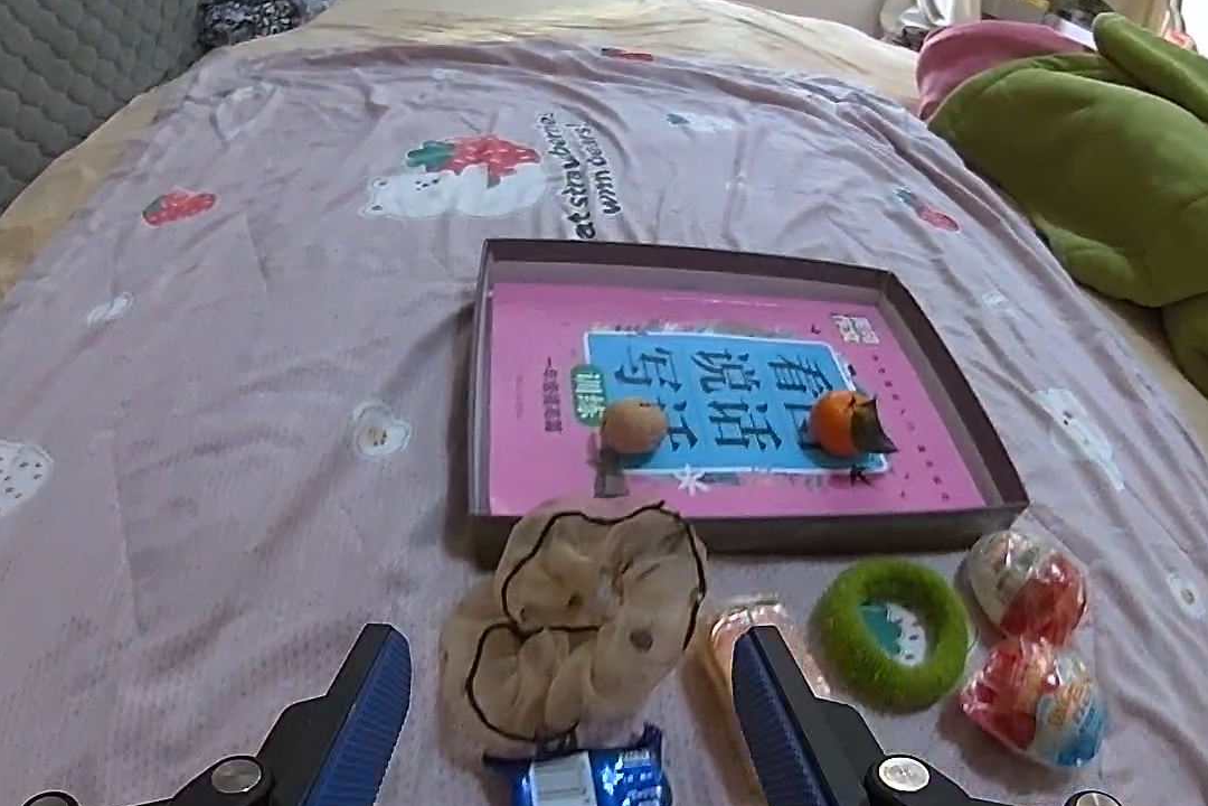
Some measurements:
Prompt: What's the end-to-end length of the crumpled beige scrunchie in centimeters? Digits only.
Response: 11.4

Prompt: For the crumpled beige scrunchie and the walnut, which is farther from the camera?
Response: walnut

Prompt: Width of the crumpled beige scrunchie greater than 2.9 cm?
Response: yep

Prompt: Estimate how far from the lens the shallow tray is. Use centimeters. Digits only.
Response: 38.1

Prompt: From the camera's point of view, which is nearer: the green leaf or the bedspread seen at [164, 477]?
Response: bedspread

